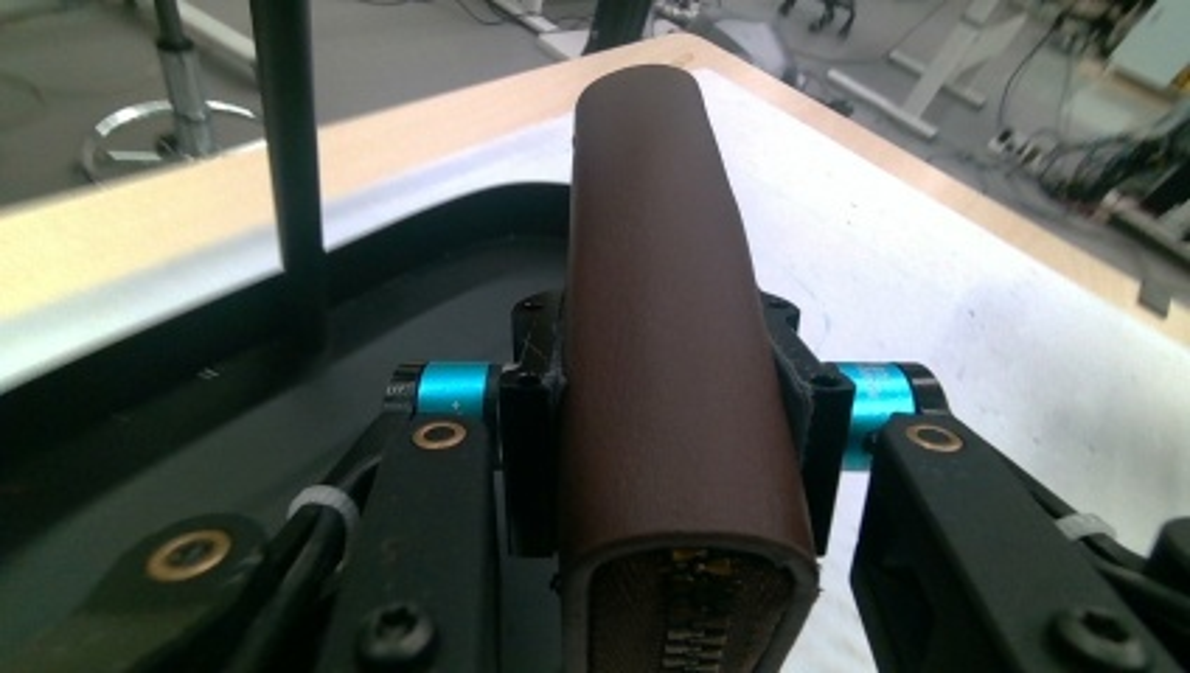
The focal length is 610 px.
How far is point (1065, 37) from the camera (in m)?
3.390
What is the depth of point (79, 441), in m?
0.163
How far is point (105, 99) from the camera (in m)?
1.223
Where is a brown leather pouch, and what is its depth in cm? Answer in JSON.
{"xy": [683, 525], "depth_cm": 6.8}
